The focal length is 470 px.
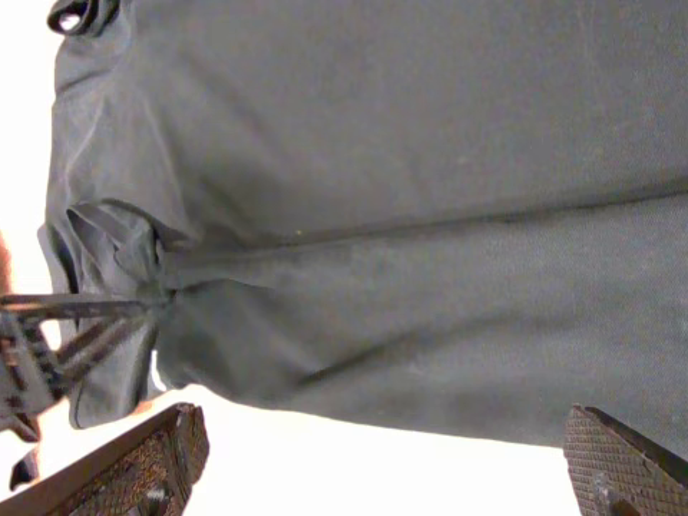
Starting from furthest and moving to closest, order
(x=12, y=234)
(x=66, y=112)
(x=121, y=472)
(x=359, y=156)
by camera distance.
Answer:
(x=12, y=234) → (x=66, y=112) → (x=359, y=156) → (x=121, y=472)

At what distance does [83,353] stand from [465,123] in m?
0.278

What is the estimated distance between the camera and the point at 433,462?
26.1cm

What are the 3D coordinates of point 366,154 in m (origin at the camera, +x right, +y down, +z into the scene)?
(0.014, -0.061, 0.272)

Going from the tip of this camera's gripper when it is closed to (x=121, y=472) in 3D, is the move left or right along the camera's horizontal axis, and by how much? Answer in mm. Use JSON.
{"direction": "left", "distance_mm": 40}

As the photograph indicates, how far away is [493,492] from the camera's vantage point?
0.791 feet

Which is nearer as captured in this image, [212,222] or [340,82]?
[340,82]

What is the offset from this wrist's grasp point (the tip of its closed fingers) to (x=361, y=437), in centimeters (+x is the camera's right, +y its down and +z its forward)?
(0.3, 7.8, 19.6)

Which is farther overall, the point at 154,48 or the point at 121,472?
the point at 154,48

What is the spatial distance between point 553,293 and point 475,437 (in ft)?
0.298

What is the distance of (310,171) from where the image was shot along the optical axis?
0.298 meters

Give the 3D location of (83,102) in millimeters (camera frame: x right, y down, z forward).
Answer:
(-240, -145, 452)

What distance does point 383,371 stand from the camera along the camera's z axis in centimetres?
27.6

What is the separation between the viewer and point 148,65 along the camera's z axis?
38.9 centimetres

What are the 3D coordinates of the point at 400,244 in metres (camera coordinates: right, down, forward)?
(0.033, -0.008, 0.263)

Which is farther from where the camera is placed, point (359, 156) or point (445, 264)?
point (359, 156)

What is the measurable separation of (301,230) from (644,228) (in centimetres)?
19.5

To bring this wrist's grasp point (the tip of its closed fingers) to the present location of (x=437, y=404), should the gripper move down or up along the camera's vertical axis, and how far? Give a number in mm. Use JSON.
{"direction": "down", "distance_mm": 48}

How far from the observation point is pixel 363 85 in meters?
0.269

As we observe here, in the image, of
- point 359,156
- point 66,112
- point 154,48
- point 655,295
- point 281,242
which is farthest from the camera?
point 66,112

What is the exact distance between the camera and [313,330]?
306 mm

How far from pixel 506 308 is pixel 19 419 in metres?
0.282

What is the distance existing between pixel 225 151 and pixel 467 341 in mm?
217

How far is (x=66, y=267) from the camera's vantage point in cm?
48.3

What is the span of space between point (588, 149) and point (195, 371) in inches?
12.46

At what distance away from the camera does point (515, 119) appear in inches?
8.63

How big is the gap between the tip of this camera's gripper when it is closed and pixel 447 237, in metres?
0.164
